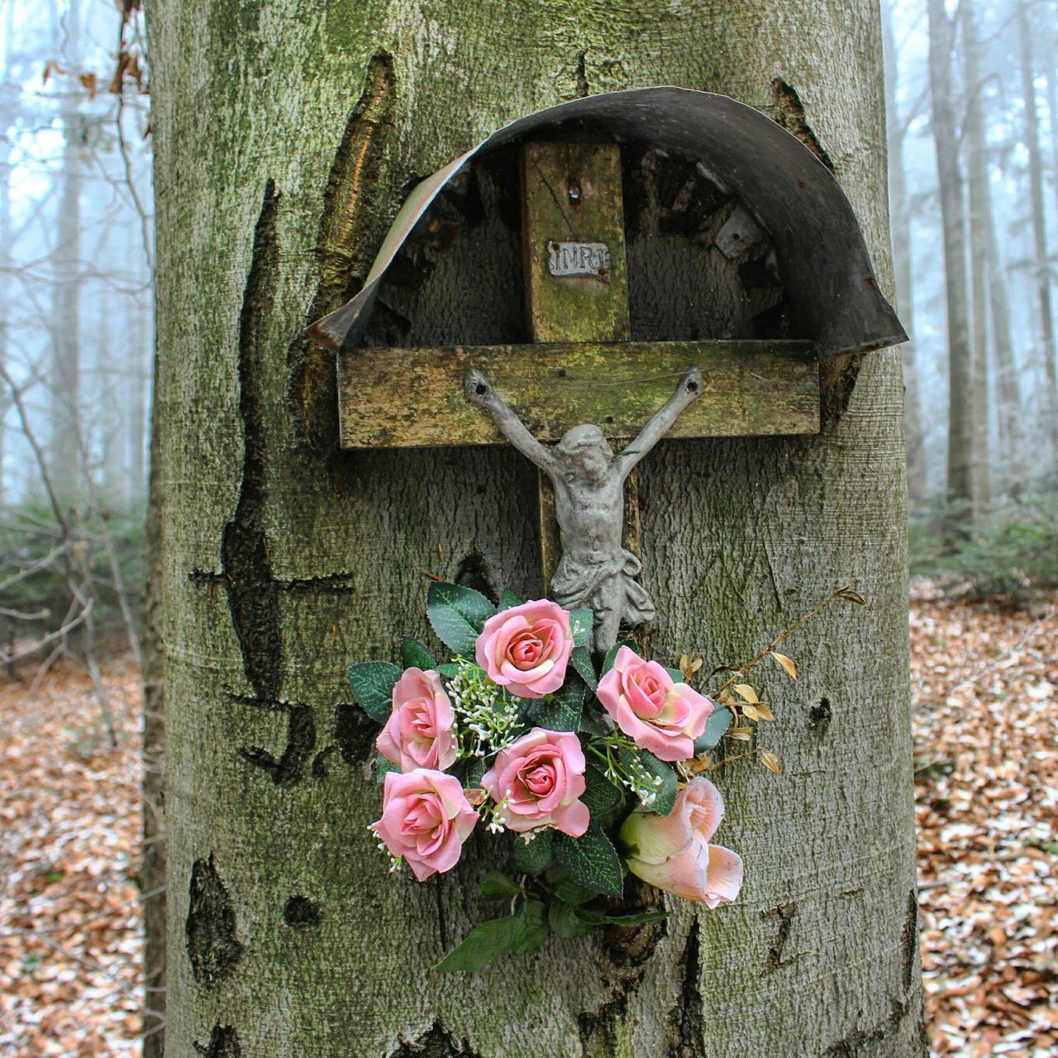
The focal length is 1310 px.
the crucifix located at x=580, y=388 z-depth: 86.2 centimeters
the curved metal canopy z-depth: 87.9 centimeters
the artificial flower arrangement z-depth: 76.7 centimeters
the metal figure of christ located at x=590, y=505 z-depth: 83.4 centimeters
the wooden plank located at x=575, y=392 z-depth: 86.1 centimeters
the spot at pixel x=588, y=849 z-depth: 79.5 centimeters
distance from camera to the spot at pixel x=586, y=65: 88.0 centimeters
